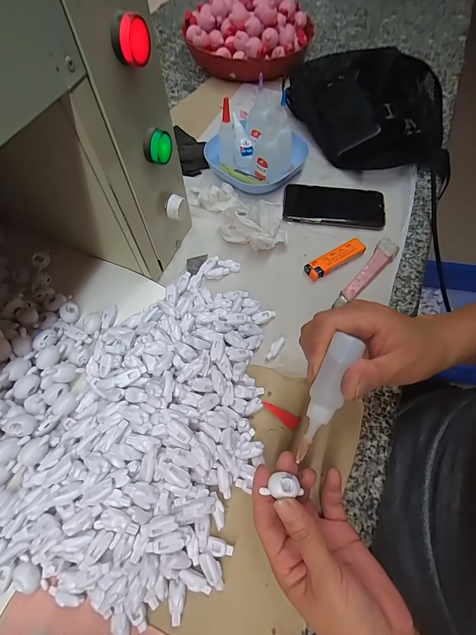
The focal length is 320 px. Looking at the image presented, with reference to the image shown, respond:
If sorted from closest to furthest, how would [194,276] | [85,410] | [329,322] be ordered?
[329,322] → [85,410] → [194,276]

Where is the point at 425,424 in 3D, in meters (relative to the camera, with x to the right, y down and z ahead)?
(0.198, 0.113, 0.332)

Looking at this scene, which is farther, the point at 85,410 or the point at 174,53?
the point at 174,53

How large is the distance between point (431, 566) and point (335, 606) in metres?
0.119

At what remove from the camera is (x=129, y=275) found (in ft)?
1.259

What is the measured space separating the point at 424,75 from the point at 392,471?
1.774 ft

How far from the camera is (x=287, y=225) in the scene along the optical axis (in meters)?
0.435

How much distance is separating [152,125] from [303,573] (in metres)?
0.381

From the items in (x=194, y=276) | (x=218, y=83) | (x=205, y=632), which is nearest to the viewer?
(x=205, y=632)

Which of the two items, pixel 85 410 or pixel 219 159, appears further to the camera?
pixel 219 159

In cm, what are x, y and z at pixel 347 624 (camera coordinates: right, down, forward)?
(7.0, 19.5, 19.6)

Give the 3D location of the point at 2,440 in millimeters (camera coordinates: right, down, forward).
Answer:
(-200, 105, 268)

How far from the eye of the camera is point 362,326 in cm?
22.1

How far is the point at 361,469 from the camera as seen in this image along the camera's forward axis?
29.4 cm

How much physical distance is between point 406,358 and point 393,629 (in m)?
0.177

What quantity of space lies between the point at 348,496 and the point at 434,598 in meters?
0.097

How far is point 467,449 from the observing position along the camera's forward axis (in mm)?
263

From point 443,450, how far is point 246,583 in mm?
215

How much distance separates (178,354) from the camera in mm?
314

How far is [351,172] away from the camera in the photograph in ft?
1.556

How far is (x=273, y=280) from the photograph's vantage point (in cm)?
39.4

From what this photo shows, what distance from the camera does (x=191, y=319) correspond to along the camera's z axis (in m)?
0.333
